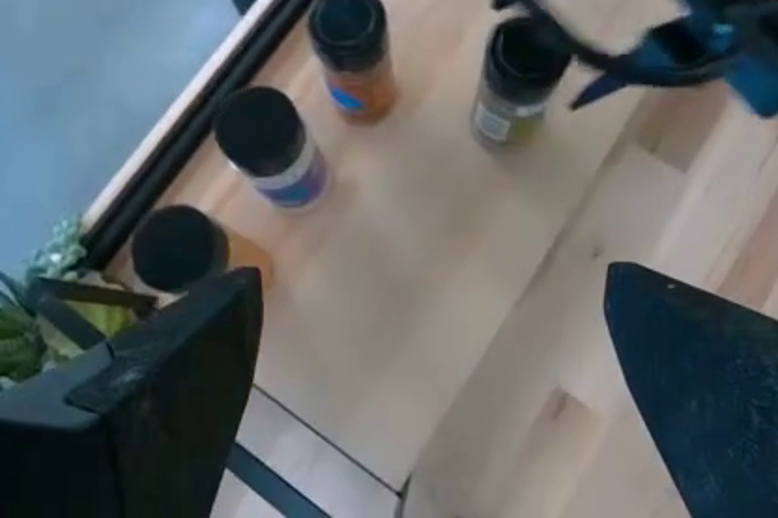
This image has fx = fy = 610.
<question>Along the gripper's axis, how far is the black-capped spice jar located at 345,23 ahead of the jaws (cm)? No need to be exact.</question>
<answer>Approximately 24 cm.</answer>
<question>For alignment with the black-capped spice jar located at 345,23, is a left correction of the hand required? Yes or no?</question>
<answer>Yes.</answer>
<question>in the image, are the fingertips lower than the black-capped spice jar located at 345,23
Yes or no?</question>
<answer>Yes.</answer>
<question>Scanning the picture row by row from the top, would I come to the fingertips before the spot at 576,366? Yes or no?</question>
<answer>Yes.</answer>
